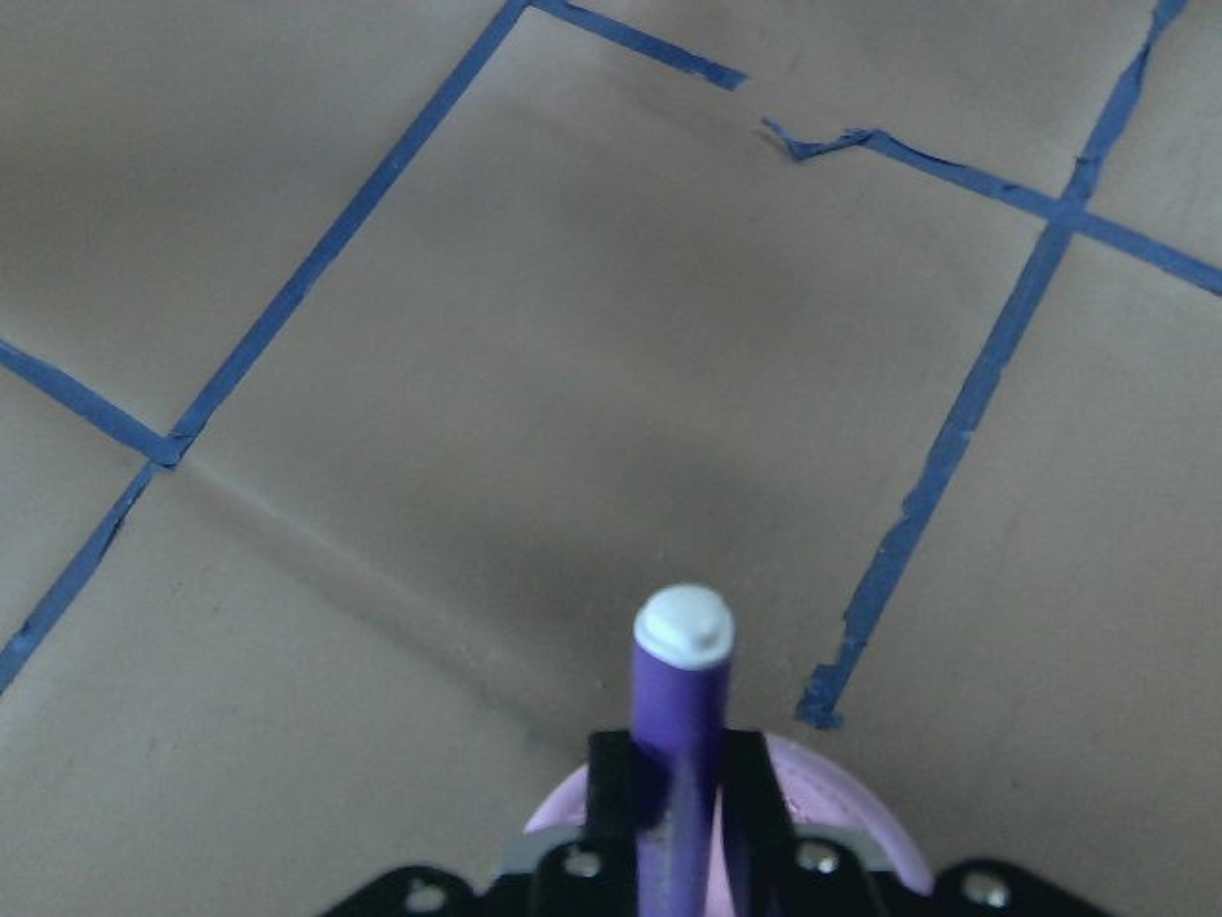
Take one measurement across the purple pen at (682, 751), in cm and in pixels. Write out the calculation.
Actual size: about 1.3 cm
Edges: (641, 750), (719, 752)
Apparent size = sqrt((719 - 641)^2 + (752 - 750)^2) = 78 px
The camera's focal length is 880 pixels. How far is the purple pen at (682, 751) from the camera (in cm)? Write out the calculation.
Depth = focal length * actual size / apparent size = 880 * 1.3 / 78 = 14.7 cm
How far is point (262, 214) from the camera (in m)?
0.352
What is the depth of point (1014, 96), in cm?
34.6
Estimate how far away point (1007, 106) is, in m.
0.345
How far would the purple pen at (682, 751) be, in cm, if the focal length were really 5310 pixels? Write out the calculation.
Depth = focal length * actual size / apparent size = 5310 * 1.3 / 78 = 88.5 cm
